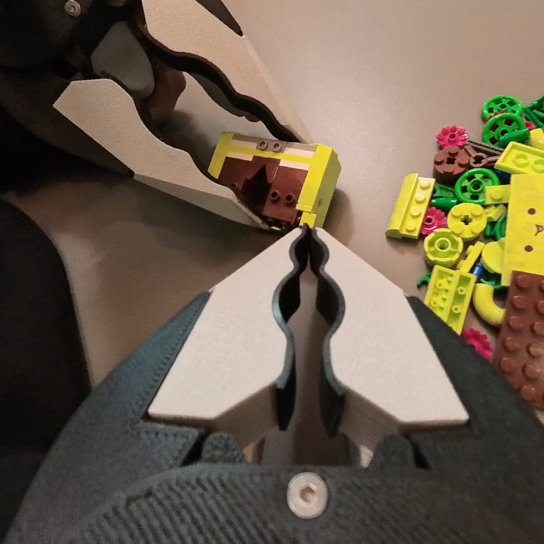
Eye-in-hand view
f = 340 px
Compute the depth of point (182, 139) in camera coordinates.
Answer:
24.3 cm
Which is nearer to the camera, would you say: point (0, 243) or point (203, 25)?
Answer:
point (203, 25)
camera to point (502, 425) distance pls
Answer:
6.0 cm
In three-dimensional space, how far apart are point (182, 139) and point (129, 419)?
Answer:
21.5 cm
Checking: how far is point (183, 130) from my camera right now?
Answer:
24.6 cm
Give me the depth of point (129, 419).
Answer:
6.8 cm
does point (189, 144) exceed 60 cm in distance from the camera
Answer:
no
